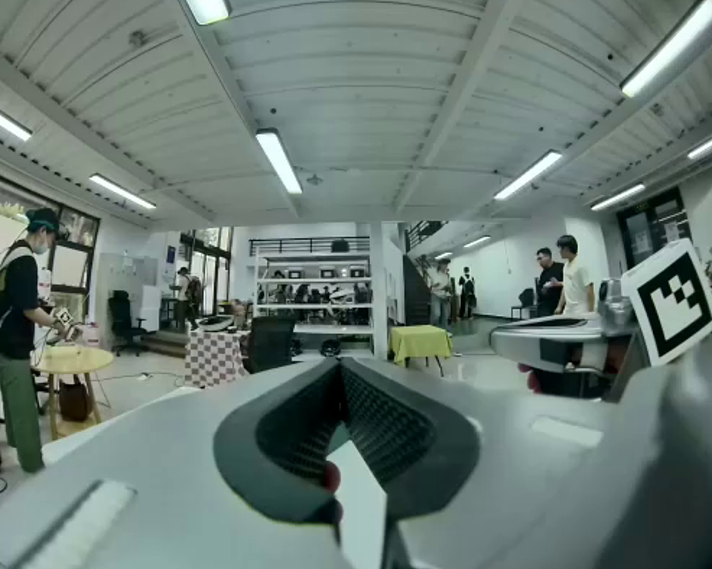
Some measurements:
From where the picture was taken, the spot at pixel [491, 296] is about 5.820 metres away.
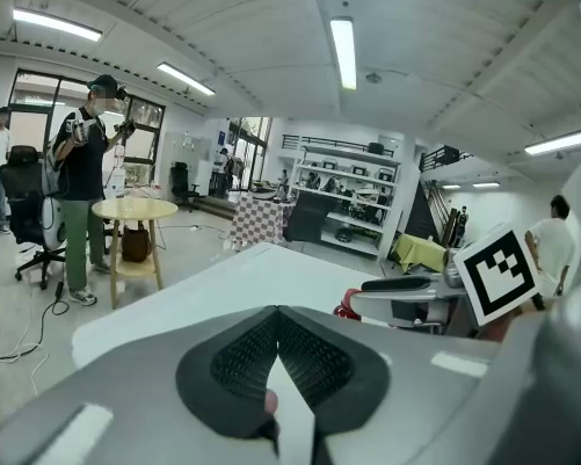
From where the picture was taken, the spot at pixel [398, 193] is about 3.128 metres away.
